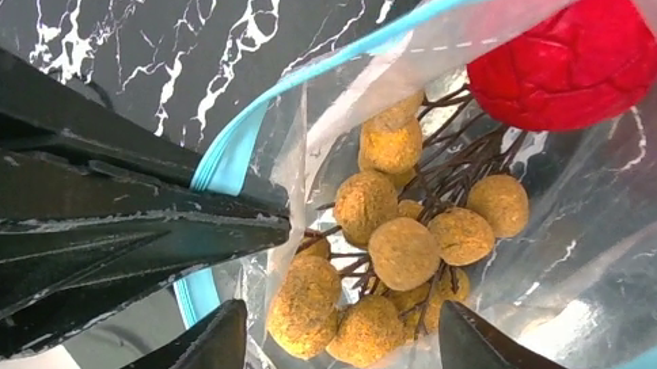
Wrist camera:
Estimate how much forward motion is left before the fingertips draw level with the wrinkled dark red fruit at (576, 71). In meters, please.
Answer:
0.055
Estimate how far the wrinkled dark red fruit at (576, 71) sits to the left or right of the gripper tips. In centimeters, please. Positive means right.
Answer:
+6.8
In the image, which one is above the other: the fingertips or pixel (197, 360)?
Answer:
the fingertips
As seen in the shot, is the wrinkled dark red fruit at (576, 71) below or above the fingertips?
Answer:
above
